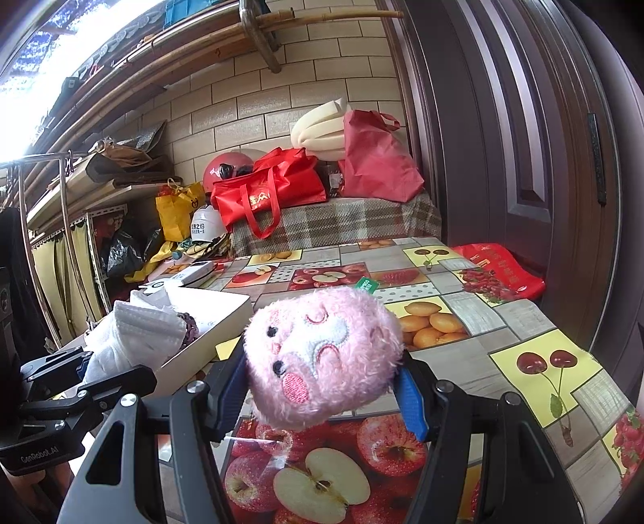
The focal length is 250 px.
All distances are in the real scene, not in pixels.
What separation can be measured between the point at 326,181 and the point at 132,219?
99.0cm

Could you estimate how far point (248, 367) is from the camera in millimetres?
92

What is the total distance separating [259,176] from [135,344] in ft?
2.580

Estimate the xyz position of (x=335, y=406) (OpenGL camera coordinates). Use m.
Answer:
(0.006, -0.047, -0.079)

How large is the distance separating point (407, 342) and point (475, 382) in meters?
0.101

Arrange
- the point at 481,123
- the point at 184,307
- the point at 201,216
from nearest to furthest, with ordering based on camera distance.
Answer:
1. the point at 184,307
2. the point at 481,123
3. the point at 201,216

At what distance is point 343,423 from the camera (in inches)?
7.11

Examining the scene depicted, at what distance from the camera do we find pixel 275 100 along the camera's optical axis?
0.961 m

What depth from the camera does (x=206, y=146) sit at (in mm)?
1048

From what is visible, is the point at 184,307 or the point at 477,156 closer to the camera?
the point at 184,307

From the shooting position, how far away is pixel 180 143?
3.415 feet

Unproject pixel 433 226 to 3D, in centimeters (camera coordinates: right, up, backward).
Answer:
(37.4, 15.2, -74.5)

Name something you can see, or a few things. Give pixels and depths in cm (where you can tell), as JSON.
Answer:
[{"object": "fruit-print bench", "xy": [474, 315], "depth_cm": 28.8}, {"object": "metal shelf rack", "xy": [96, 252]}, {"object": "plaid-covered seat", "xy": [341, 222], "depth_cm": 79.4}, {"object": "counter", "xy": [523, 323], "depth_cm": 23.9}, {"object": "cream brick wall", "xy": [258, 109], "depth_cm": 97.9}, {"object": "pink plush", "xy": [322, 359], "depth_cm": 8.4}]

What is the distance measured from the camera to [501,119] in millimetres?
494

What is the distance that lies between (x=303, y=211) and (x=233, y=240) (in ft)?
0.919

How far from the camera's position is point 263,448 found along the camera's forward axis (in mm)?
162

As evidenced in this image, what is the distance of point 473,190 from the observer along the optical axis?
2.257 ft

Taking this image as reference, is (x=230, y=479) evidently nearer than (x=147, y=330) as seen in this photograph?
No
